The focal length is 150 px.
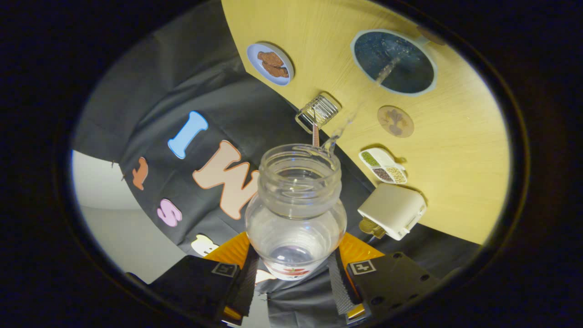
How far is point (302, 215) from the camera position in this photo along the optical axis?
0.075 metres

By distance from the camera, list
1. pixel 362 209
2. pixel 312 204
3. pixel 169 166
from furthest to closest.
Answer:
pixel 169 166
pixel 362 209
pixel 312 204

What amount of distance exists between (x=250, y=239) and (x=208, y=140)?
0.751m

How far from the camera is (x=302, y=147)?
88 millimetres

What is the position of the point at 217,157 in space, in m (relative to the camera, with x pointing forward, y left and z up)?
(0.678, 0.398, 0.074)

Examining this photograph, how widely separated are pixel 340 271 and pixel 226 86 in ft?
2.948

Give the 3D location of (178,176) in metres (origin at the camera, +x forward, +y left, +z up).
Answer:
(0.680, 0.694, -0.043)

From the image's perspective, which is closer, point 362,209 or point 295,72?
point 295,72

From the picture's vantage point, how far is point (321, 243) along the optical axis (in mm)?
81

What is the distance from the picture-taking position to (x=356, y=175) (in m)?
0.742

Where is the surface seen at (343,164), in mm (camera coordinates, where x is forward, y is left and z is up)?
(737, -242, 32)

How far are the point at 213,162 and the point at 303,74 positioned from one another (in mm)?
620

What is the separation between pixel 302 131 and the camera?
27.25 inches

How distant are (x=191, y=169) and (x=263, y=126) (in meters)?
0.481

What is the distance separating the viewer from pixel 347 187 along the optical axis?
74.4cm

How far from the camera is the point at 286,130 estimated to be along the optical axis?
68.5 cm

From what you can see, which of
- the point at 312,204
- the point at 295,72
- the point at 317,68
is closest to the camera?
the point at 312,204

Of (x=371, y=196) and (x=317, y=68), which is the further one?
(x=371, y=196)

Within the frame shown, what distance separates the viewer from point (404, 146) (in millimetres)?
269

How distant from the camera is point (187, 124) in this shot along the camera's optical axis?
0.645m

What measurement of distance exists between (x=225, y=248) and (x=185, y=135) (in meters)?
0.857

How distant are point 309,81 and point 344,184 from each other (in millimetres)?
583
